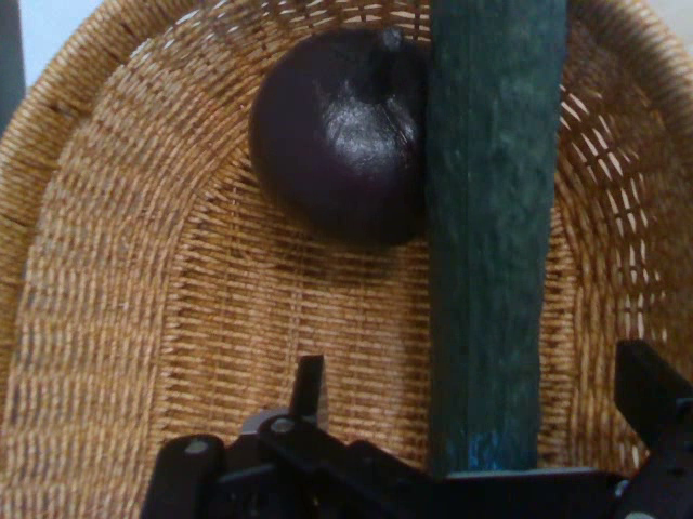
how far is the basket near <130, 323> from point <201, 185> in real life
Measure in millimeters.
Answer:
About 65 mm, straight-line.
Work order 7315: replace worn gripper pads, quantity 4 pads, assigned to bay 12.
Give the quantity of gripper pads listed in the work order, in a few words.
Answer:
4 pads
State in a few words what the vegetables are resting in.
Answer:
A woven basket
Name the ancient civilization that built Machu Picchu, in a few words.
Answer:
The Inca
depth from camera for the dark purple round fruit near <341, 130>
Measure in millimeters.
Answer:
The dark purple round fruit near <341, 130> sits about 206 mm away.
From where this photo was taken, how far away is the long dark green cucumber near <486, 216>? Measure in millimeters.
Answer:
It's about 186 mm away.
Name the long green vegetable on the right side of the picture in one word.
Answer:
Cucumber
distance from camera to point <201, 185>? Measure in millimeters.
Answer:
I'd estimate 281 mm.
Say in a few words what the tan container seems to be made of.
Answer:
Woven wicker or rattan
